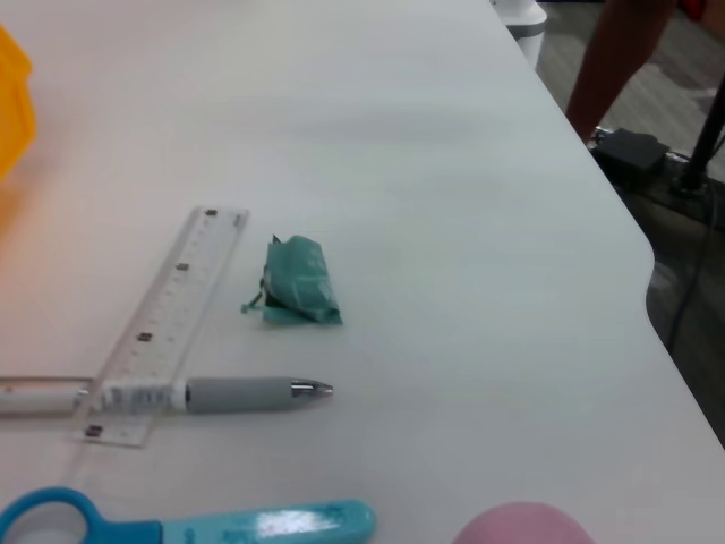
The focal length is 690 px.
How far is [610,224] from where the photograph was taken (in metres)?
0.37

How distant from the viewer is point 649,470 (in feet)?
0.84

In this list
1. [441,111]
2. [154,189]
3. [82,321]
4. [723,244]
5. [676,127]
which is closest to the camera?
[82,321]

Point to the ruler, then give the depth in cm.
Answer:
[171,324], 30.1 cm

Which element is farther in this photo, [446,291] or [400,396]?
[446,291]

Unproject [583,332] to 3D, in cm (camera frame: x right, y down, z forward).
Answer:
(10.2, 2.6, 31.0)

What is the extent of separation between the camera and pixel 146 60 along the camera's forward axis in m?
0.50

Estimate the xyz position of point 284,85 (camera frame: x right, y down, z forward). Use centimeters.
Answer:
(-4.8, -13.1, 47.8)

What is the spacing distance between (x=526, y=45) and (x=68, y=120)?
176.2cm

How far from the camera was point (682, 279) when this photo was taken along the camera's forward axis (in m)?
1.43

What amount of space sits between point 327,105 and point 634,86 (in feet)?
6.20

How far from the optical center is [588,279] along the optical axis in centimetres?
33.7

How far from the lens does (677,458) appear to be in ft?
0.86

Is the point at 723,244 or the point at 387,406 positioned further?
the point at 723,244

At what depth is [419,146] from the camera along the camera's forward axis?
42.5 centimetres

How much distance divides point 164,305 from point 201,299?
16mm

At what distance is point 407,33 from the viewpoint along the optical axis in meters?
0.56

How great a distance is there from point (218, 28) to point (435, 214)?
0.921ft
